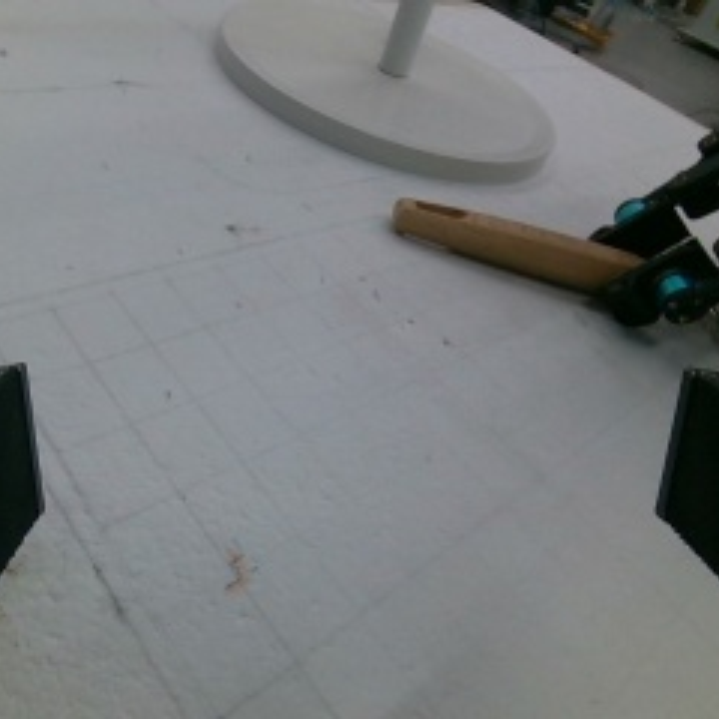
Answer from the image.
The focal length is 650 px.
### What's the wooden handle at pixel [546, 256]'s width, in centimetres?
approx. 2.0 centimetres

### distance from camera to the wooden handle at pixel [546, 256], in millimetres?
approx. 270 millimetres

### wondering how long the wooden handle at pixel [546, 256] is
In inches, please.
approx. 3.9 inches

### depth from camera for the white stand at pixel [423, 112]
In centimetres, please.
approx. 35.4 centimetres

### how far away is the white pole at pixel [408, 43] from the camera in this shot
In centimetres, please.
approx. 37.1 centimetres

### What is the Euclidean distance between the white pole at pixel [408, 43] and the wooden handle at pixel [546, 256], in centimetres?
approx. 17.5 centimetres

